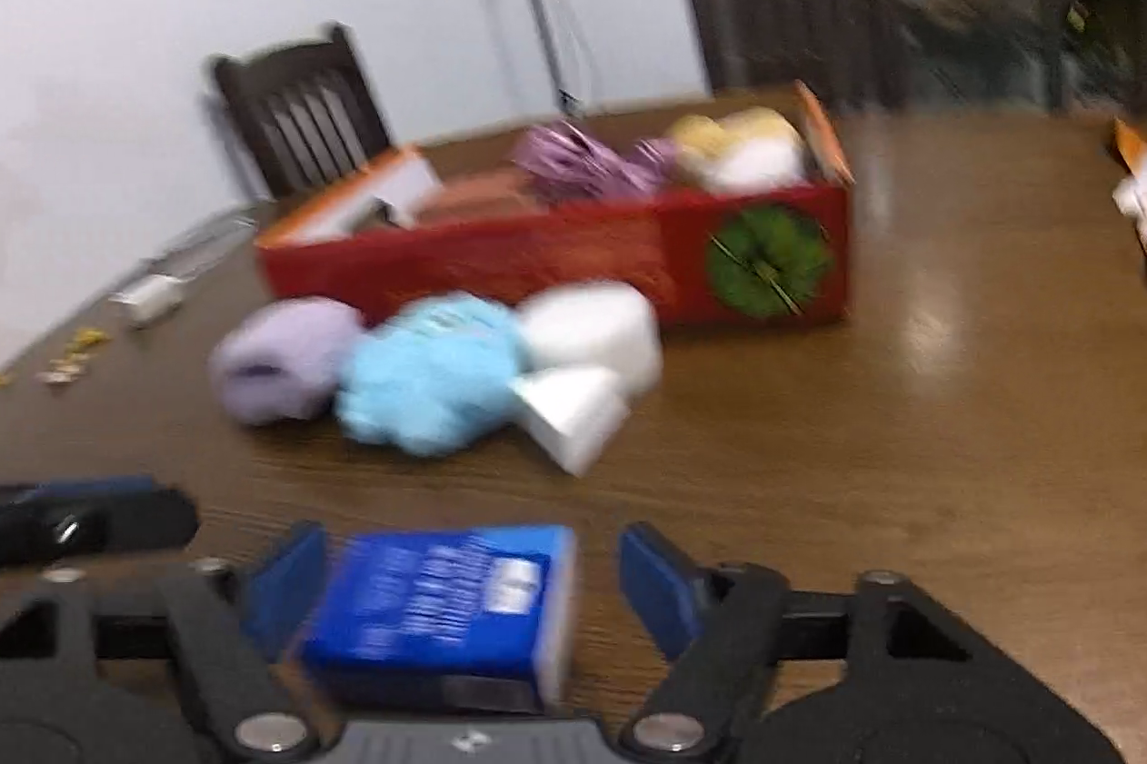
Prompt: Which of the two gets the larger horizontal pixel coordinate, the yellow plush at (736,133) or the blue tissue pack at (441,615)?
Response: the yellow plush

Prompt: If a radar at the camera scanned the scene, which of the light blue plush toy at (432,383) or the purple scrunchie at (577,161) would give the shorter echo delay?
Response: the light blue plush toy

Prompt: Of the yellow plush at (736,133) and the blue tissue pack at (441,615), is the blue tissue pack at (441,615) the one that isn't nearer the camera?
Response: no

